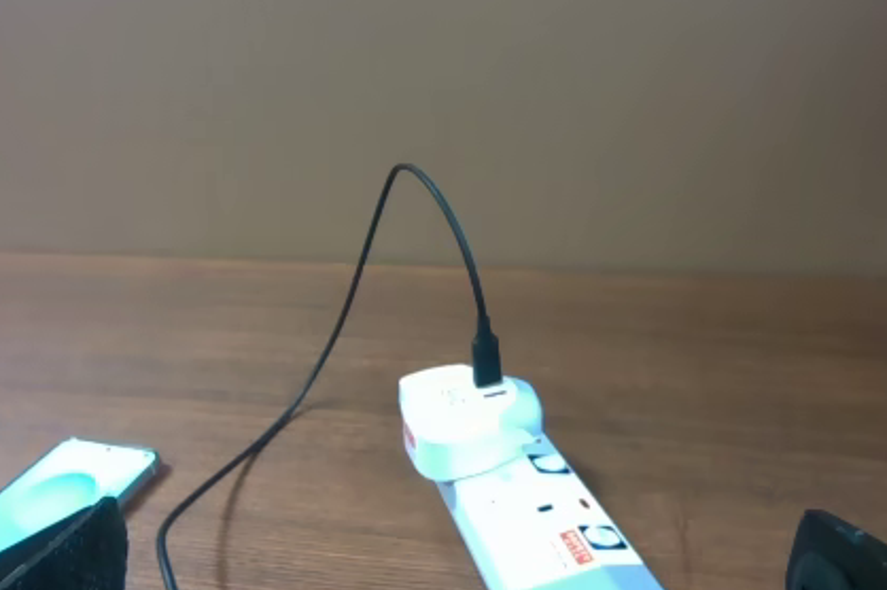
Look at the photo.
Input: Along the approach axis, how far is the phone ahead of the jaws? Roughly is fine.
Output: 23 cm
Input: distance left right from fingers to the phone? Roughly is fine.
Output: 21 cm left
